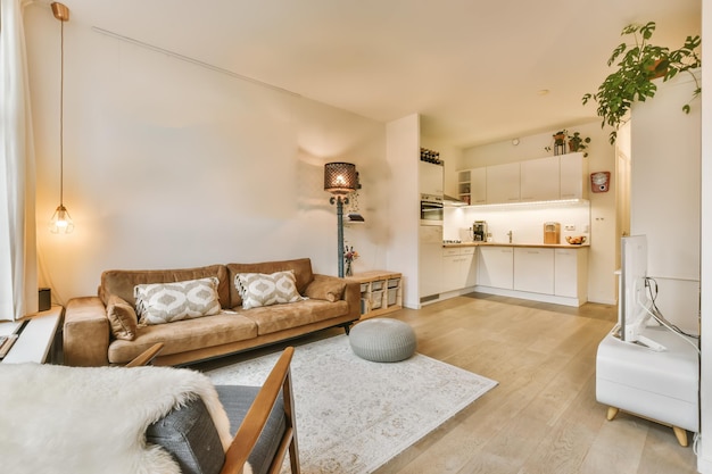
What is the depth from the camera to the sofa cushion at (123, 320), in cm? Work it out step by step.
Edges: (115, 295), (128, 340)
True size across the line of sight ≈ 32.3 cm
Size in pixels = √((128 − 115)² + (340 − 295)²) = 47 px
Focal length ≈ 320 px
Depth = focal length × true size / size in pixels = 320 × 32.3 / 47 = 219.9 cm
